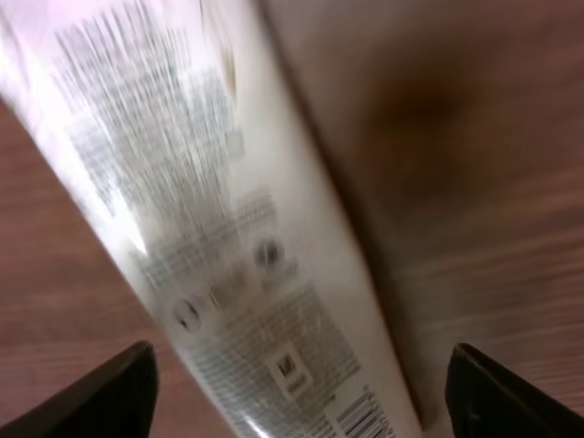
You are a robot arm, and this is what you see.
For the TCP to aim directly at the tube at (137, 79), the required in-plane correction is 4.1 cm to the left and 6.1 cm up.
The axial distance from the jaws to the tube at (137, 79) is 3.3 cm.
